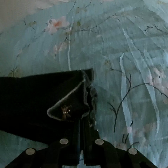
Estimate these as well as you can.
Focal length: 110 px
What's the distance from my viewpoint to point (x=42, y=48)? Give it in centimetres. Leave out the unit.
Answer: 30.4
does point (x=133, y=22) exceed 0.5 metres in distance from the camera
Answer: nope
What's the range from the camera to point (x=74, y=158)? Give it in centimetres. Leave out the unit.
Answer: 6.3
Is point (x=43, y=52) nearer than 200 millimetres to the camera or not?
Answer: nope
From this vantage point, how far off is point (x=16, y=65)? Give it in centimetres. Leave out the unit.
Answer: 30.3
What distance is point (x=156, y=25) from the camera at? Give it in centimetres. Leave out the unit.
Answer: 20.1
